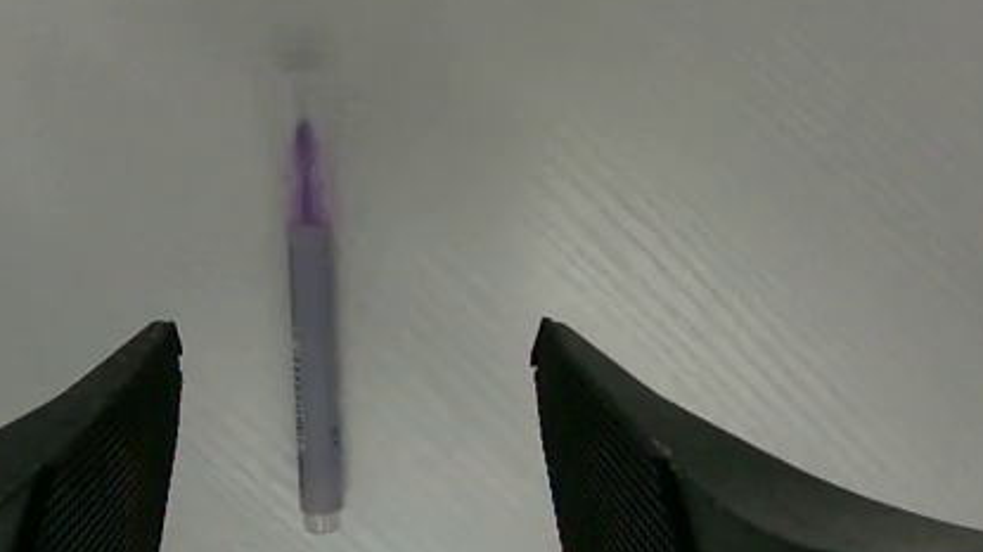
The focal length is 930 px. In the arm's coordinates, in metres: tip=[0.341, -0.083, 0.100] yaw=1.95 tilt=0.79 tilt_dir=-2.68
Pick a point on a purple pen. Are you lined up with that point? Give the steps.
Purple pen: pixel (311, 242)
Where the gripper would land if lowered straight down: (388, 268)
Gap right in the picture ≈ -0.020 m
Gap up in the picture ≈ 0.007 m
Picture right, in the arm's axes = (cos(yaw), sin(yaw)) = (cos(1.95), sin(1.95)) = (-0.370, 0.929)
Picture up, in the arm's axes = (-sin(yaw), cos(yaw)) = (-0.929, -0.370)
Move = gap right · picture right + gap up · picture up = -0.020 · (-0.370, 0.929) + 0.007 · (-0.929, -0.370) = (0.001, -0.021) m
New position = tip + move = (0.341, -0.083) + (0.001, -0.021) = (0.342, -0.104) m
Length of the move = √(0.001² + (-0.021)²) = 0.021 m
Lined up (within 0.02 m)? 0.021 ≥ 0.02, so no
